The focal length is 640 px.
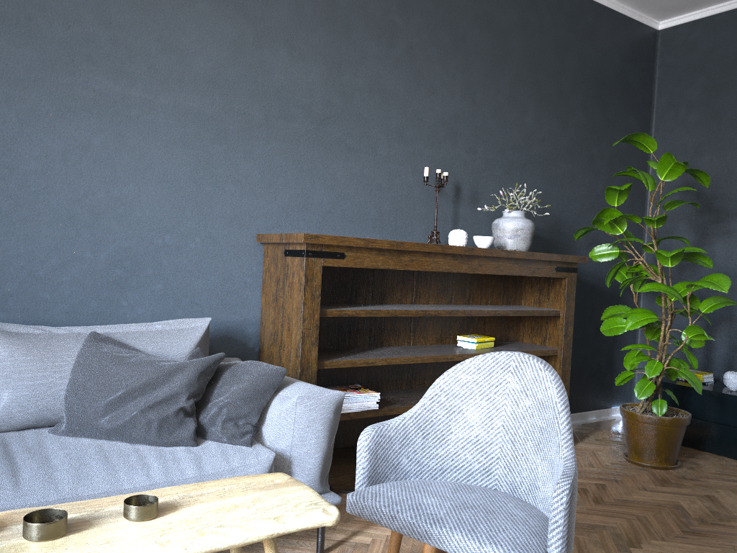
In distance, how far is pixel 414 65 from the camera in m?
3.53

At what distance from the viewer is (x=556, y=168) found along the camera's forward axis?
14.0 ft

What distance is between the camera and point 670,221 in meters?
4.74

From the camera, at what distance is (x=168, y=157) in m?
2.78

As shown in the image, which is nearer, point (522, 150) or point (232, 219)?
point (232, 219)

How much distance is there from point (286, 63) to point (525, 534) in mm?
2394

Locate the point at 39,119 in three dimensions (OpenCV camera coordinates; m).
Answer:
(-1.28, -0.65, 2.48)

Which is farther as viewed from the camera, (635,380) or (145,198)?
(635,380)

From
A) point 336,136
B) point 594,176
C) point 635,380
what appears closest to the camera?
point 336,136

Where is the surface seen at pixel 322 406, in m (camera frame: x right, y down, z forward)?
(-0.16, 0.42, 2.25)

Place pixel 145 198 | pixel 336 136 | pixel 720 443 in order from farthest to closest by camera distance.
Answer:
1. pixel 720 443
2. pixel 336 136
3. pixel 145 198

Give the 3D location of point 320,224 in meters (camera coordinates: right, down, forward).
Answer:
(-0.24, -0.32, 3.24)

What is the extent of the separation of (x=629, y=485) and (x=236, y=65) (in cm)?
282

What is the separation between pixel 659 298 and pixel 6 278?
343 cm

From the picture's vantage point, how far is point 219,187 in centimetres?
292

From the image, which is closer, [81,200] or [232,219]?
[81,200]

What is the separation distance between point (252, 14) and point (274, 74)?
0.92 ft

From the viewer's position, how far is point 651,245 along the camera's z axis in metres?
3.90

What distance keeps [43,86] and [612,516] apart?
2.97 m

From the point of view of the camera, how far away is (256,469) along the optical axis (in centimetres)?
207

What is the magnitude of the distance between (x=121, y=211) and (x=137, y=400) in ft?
3.08

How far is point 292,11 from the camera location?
308cm

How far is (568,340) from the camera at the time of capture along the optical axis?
3764mm
